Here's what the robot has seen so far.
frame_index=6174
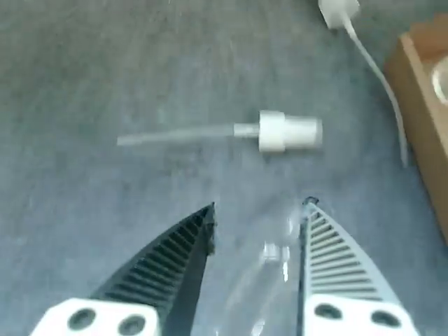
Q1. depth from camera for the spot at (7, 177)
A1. The depth is 25.3 cm.

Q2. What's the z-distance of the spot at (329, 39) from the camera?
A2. It's about 22.6 cm away.

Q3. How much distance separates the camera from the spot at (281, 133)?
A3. Around 20.3 cm.

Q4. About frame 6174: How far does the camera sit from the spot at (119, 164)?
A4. Roughly 23.9 cm.

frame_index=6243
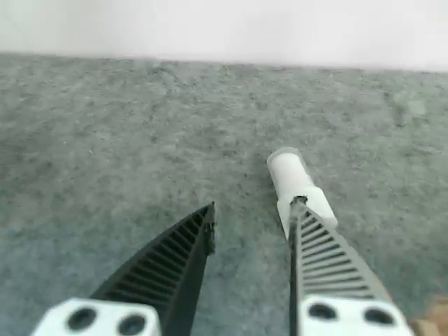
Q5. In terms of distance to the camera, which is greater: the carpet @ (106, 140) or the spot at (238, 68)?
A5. The spot at (238, 68), it's more distant.

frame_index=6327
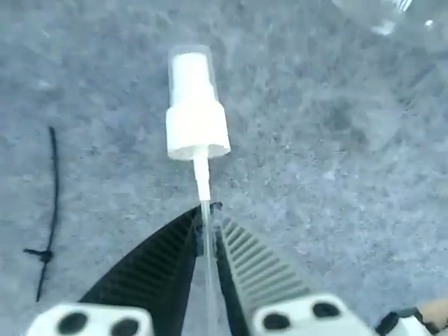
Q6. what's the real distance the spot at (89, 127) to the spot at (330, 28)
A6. Around 10.8 cm, point to point.

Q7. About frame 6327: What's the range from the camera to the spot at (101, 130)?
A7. Around 14.0 cm.

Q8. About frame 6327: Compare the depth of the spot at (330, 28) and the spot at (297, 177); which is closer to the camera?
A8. That's the spot at (330, 28).

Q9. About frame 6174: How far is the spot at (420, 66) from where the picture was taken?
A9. It's about 17.4 cm away.

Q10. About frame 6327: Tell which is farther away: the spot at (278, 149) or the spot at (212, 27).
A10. That would be the spot at (278, 149).

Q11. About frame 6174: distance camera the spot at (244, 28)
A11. Around 23.9 cm.

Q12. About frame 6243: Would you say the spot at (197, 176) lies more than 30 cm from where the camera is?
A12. No

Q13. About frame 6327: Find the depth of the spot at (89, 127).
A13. 13.9 cm from the camera.

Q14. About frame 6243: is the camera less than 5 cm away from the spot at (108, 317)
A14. No

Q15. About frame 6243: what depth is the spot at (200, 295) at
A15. 13.0 cm from the camera.

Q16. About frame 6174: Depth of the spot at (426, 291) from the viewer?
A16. It's roughly 19.3 cm from the lens.

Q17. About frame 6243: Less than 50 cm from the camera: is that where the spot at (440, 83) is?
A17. Yes

